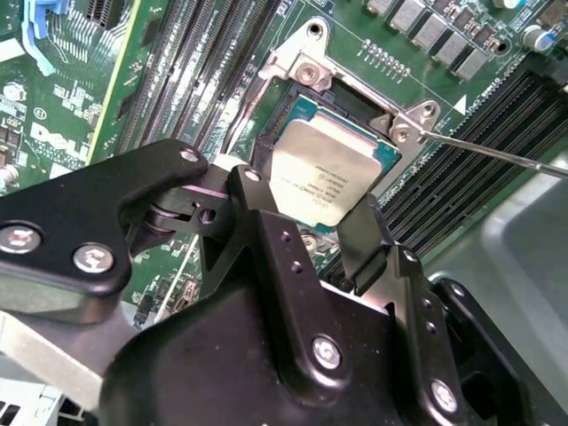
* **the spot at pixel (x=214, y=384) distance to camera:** 5.4 cm
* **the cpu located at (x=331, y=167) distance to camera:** 14.5 cm
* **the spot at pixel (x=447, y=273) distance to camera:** 18.1 cm
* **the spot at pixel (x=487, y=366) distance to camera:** 9.5 cm
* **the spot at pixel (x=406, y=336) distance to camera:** 8.1 cm
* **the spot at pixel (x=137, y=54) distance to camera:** 11.5 cm
